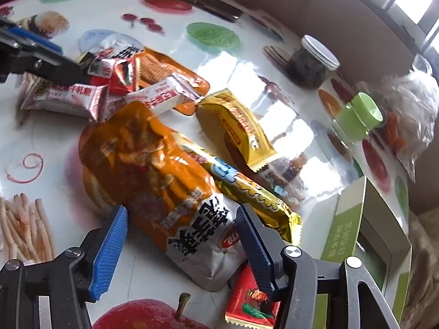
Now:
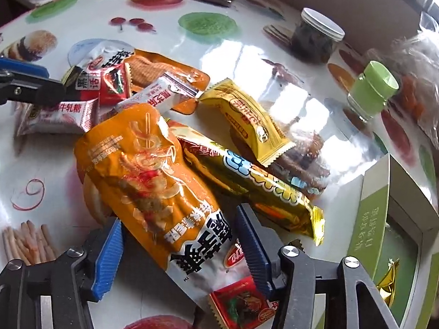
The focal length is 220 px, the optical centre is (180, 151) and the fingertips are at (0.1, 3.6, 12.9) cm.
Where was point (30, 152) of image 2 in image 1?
[32, 127]
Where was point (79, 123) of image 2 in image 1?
[87, 106]
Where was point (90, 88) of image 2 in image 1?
[102, 75]
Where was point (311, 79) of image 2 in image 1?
[301, 101]
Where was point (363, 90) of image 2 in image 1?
[348, 118]
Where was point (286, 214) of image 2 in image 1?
[267, 218]
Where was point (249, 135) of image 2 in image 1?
[242, 142]
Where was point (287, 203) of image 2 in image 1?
[268, 209]
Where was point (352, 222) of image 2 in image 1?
[326, 233]
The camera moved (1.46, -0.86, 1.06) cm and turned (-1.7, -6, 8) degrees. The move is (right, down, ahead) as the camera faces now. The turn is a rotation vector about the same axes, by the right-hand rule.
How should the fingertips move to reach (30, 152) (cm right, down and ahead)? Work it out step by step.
Same point in image 1: (32, 127)
Lens distortion: noticeable, but triangulation still works here
Corrected for the turn = (32, 127) rotated by (1.7, 6, -8) degrees = (61, 140)
Disparity in x = 61 - 30 = 31 px
Pixels from centre = 61 - 180 = -119 px
Depth = (focal length * move right - pixels from centre * move ahead) / disparity = (220 * 1.46 - (-119) * 1.06) / 31 = (321.2 - (-126.14)) / 31 = 447.34 / 31 = 14.4 cm
Right of the camera ≈ -11.7 cm
Down from the camera ≈ 0.1 cm
From the fingertips = (right, down, depth) - fingertips = (-11.7, 0.1, 14.4) - (0.1, 3.6, 12.9) = (-11.8, -3.5, 1.5) cm
Is that point where the fingertips would close? no
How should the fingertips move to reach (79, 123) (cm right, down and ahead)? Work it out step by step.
Same point in image 1: (87, 106)
Lens distortion: small
Corrected for the turn = (87, 106) rotated by (1.7, 6, -8) degrees = (107, 112)
Disparity in x = 107 - 79 = 28 px
Pixels from centre = 107 - 180 = -73 px
Depth = (focal length * move right - pixels from centre * move ahead) / disparity = (220 * 1.46 - (-73) * 1.06) / 28 = (321.2 - (-77.38)) / 28 = 398.58 / 28 = 14.2 cm
Right of the camera ≈ -7.1 cm
Down from the camera ≈ -2.0 cm
From the fingertips = (right, down, depth) - fingertips = (-7.1, -2.0, 14.2) - (0.1, 3.6, 12.9) = (-7.2, -5.6, 1.3) cm
Is that point where the fingertips would close? no
